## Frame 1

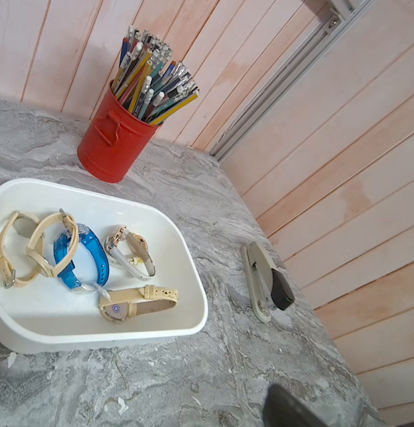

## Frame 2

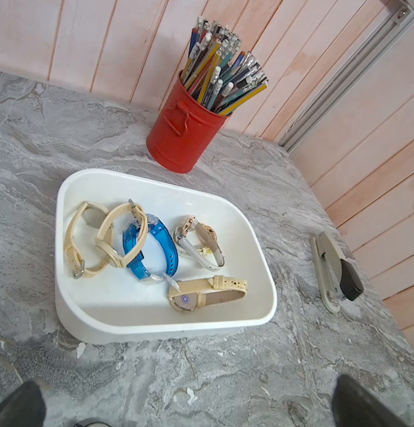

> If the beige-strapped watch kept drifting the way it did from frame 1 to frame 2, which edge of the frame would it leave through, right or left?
Right
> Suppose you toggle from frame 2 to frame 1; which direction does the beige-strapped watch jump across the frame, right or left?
Left
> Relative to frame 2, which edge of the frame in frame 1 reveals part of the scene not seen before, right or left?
Right
